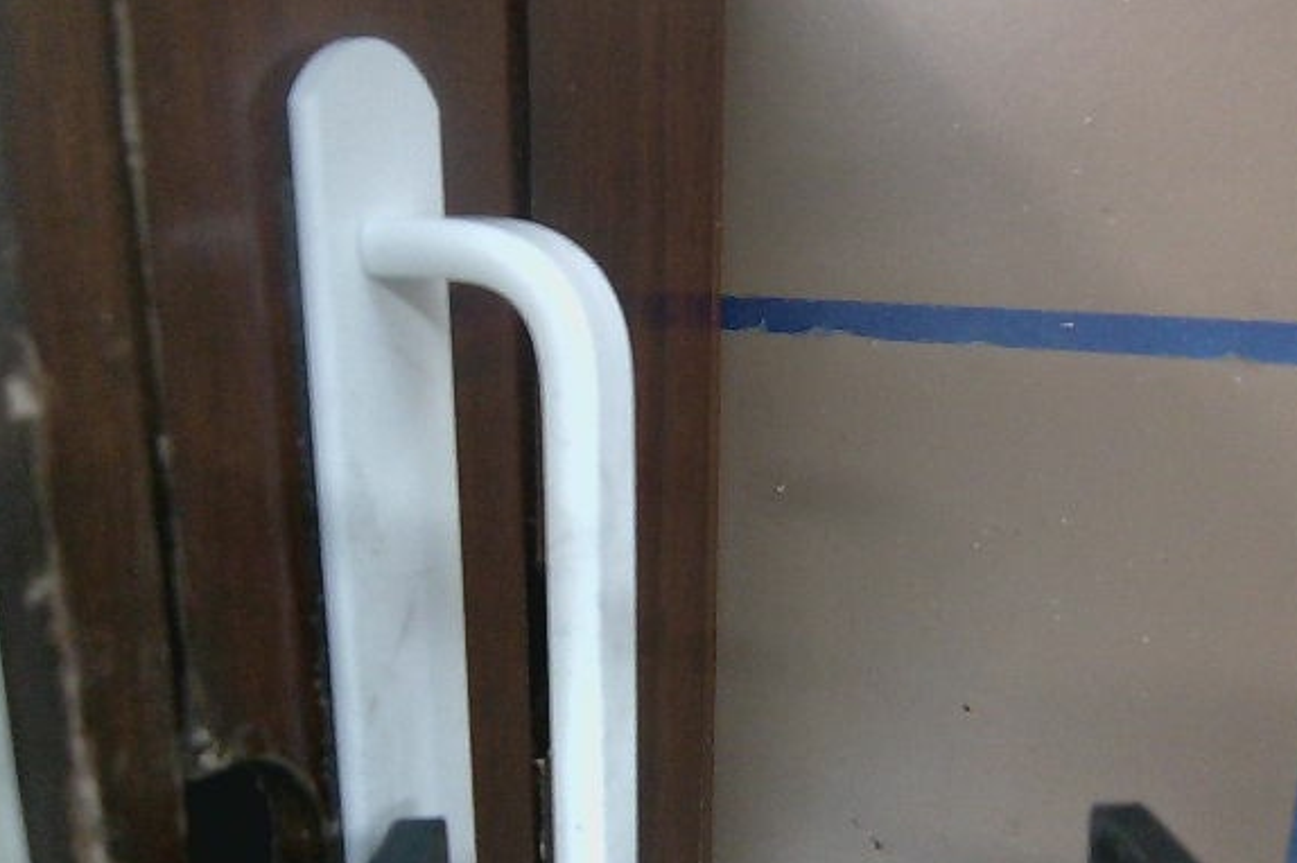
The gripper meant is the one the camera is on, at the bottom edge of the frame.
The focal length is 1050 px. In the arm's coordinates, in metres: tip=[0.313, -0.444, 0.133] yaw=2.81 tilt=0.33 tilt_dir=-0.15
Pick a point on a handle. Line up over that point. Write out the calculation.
Handle: at (380, 251)
Spot straight below the gripper: (891, 584)
Gap right in the picture ≈ -0.038 m
Gap up in the picture ≈ 0.088 m
Picture right, in the arm's axes = (cos(yaw), sin(yaw)) = (cos(2.81), sin(2.81)) = (-0.946, 0.326)
Picture up, in the arm's axes = (-sin(yaw), cos(yaw)) = (-0.326, -0.946)
Move = gap right * picture right + gap up * picture up = -0.038 * (-0.946, 0.326) + 0.088 * (-0.326, -0.946) = (0.007, -0.096) m
Target = tip + move = (0.313, -0.444) + (0.007, -0.096) = (0.320, -0.540) m
Distance to move = sqrt(0.007^2 + (-0.096)^2) = 0.096 m
Lined up before moving (within 0.02 m)? 0.096 >= 0.02, so no
